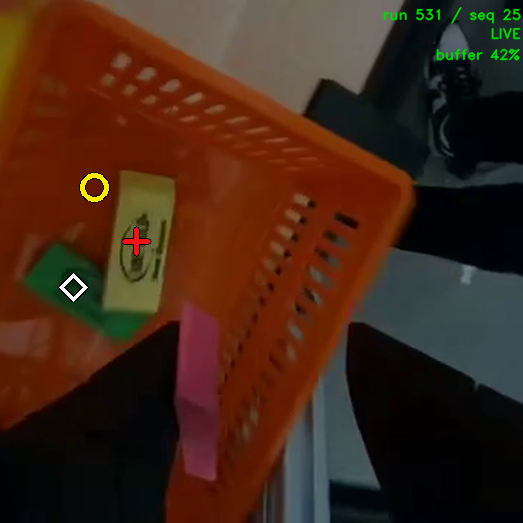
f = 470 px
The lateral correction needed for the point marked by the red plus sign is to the left.
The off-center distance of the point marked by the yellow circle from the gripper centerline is 6 cm left.
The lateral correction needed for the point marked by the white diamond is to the left.
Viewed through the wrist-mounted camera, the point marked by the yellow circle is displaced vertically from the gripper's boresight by 2 cm up.
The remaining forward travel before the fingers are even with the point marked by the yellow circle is 7 cm.
